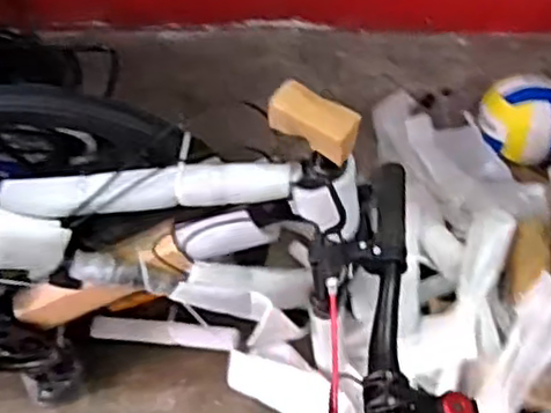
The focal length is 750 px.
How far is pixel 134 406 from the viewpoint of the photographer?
1449mm

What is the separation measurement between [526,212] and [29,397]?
1.020m

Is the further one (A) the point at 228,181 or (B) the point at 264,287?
(B) the point at 264,287

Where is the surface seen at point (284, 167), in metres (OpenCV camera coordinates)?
(0.014, -0.057, 1.025)

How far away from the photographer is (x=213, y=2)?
186.2 centimetres

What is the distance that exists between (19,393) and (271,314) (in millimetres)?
569

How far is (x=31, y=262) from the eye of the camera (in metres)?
1.059

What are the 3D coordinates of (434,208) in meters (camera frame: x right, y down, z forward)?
(0.338, 0.001, 1.569)

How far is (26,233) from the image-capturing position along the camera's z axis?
3.427 feet

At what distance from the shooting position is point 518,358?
4.249ft

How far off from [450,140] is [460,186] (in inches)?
7.94

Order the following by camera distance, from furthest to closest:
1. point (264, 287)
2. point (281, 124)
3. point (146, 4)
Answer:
point (146, 4) > point (264, 287) > point (281, 124)

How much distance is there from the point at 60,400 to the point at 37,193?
553 millimetres

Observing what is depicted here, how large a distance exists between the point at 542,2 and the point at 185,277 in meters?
1.214

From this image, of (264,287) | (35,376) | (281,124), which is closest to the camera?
(281,124)

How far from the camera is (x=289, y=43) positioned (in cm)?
174.8

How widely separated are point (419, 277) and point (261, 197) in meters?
0.526

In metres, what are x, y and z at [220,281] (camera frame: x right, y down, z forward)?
(-0.081, 0.110, 1.163)

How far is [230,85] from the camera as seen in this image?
1802 mm

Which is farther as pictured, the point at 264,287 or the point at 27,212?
the point at 264,287

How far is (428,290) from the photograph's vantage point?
1.454 meters

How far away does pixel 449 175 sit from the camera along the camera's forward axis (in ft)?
5.309
